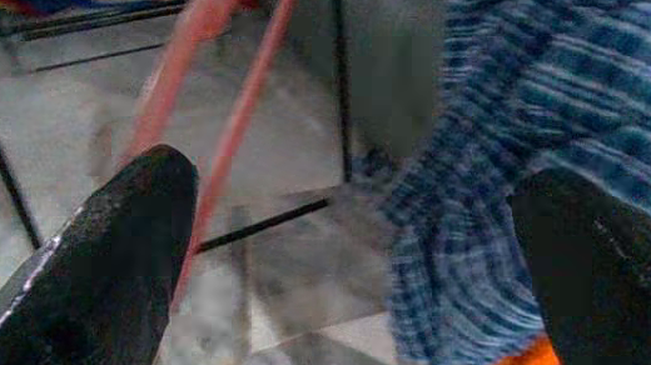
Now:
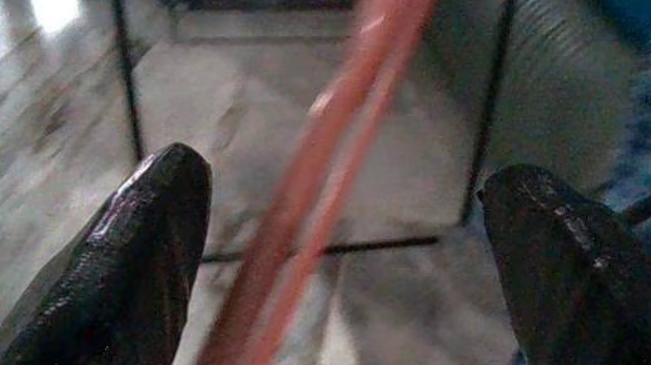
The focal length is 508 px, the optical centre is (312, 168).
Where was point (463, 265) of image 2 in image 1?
[357, 217]
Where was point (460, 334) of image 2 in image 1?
[368, 278]
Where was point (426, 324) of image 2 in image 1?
[337, 278]
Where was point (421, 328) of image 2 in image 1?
[334, 283]
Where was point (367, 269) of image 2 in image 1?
[272, 245]
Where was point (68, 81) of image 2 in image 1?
out of view
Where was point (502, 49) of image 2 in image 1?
[339, 15]
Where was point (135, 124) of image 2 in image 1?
[0, 162]
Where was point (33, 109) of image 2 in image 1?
out of view
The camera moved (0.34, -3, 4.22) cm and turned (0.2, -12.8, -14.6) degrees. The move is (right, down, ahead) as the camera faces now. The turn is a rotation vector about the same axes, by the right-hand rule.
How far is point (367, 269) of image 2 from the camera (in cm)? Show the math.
Same point in image 1: (272, 245)
Lens distortion: small
Without the rotation = (272, 245) rotated by (-0.2, 12.8, 14.6) degrees = (366, 249)
Parallax in y = 249 - 269 = -20 px
Pixels from centre = 249 - 168 = 81 px
Depth = (focal length × move down - pixels from centre × move ahead) / parallax = (508 × (-3) - 81 × 4.22) / (-20) = (-1524 - 341.82) / (-20) = -1865.82 / (-20) = 93.3 cm
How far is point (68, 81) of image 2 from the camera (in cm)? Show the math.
Same point in image 1: out of view, so can't triangulate
Estimated depth ≈ 112.9 cm
